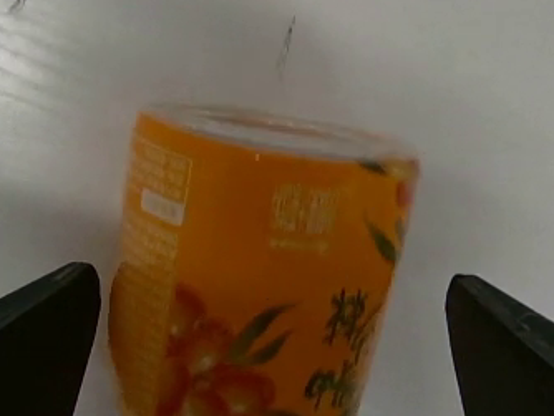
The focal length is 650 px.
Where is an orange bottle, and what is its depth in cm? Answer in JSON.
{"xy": [264, 222], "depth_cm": 11.6}
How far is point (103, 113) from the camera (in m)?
0.163
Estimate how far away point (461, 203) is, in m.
0.196
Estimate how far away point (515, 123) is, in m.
0.196
